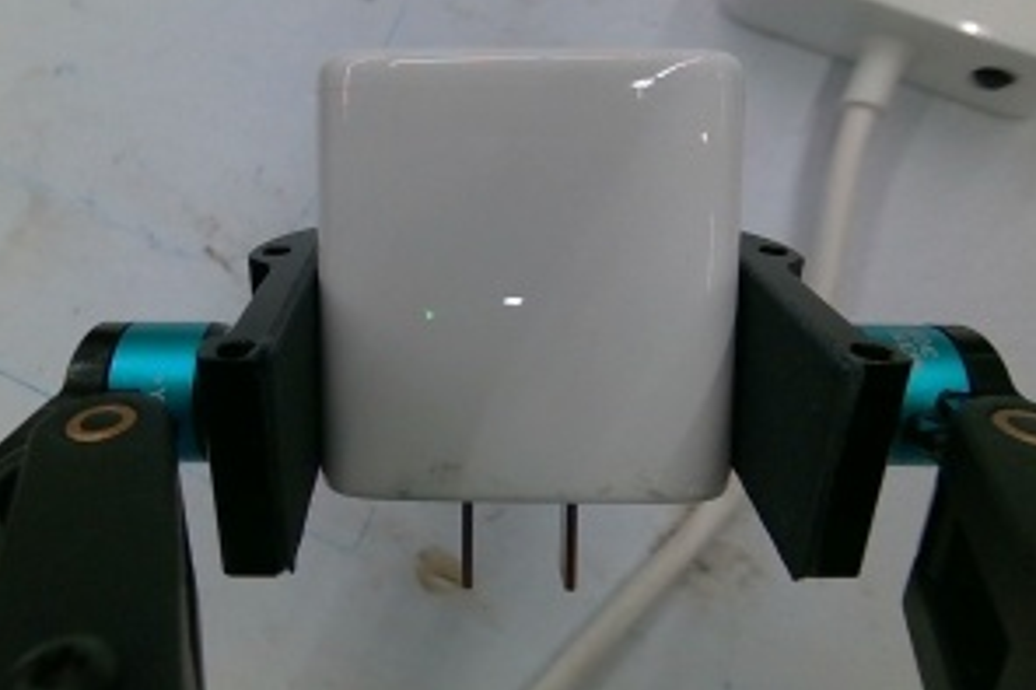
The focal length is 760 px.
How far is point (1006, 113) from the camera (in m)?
0.19
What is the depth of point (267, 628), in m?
0.20
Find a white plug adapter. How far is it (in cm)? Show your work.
Location: (533, 169)
Edges: (524, 497), (533, 53)
Size in pixels = sqrt((533 - 524)**2 + (497 - 53)**2) = 444 px
True size ~ 5.2 cm
Depth = focal length * true size / size in pixels = 760 * 5.2 / 444 = 8.9 cm
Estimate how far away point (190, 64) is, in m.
0.22
